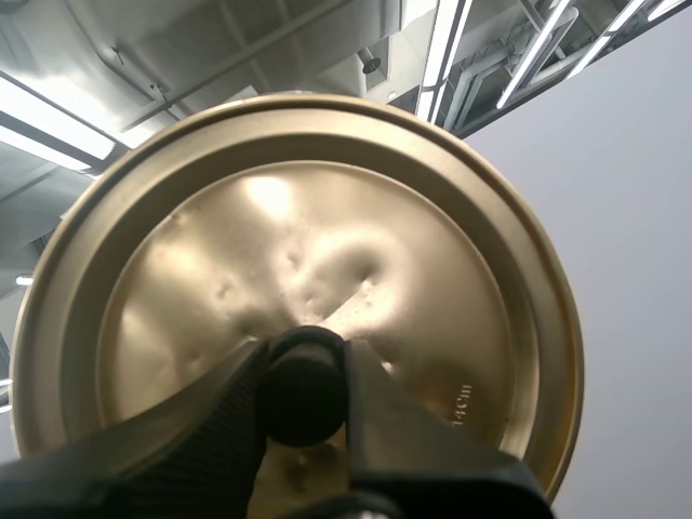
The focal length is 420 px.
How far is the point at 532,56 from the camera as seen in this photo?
10.361ft

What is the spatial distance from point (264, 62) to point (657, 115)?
2152mm

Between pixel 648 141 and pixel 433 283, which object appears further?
pixel 648 141

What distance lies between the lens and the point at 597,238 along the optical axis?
52.4cm

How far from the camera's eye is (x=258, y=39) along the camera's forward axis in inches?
85.53

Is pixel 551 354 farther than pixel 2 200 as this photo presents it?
No

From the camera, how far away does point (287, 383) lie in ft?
0.364

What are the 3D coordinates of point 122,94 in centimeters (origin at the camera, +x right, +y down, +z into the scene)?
(-119.7, -84.0, 215.9)

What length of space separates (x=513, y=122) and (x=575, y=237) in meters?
0.183

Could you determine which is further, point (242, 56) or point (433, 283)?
point (242, 56)

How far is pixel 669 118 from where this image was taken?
51.5 cm

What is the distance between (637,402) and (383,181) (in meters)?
0.500

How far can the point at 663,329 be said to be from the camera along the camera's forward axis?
1.589 feet

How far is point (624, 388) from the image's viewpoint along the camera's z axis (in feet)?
1.610

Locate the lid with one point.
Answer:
[324,238]

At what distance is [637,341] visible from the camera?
19.40 inches

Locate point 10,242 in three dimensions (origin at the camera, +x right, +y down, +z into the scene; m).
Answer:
(-2.406, -0.095, 2.917)

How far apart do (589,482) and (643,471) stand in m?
0.058
